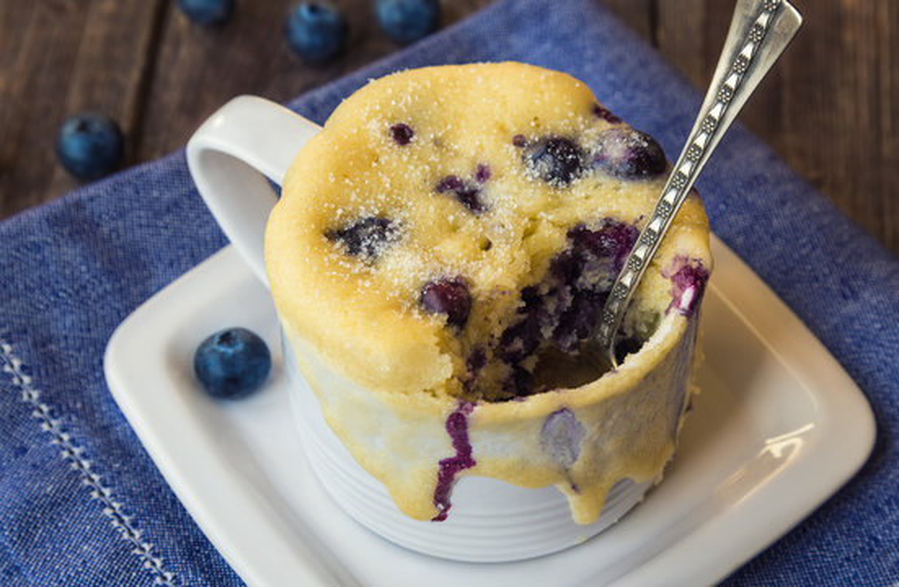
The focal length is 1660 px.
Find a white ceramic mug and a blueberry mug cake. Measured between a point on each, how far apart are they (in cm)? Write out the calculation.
White ceramic mug: at (354, 491), depth ~ 34.6 cm
Blueberry mug cake: at (485, 286), depth ~ 32.7 cm
Offset in the image plane ~ 5.0 cm
Depth offset = 34.6 - 32.7 = 1.9 cm
Straight-line distance = sqrt(offset in the image plane**2 + depth offset**2) = sqrt(5.0**2 + 1.9**2) = 5.3 cm
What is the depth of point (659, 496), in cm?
36.2
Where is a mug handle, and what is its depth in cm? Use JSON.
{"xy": [245, 167], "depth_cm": 37.5}
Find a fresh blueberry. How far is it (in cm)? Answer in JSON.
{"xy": [232, 362], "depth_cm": 37.4}
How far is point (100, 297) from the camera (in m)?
0.417
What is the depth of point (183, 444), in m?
0.370
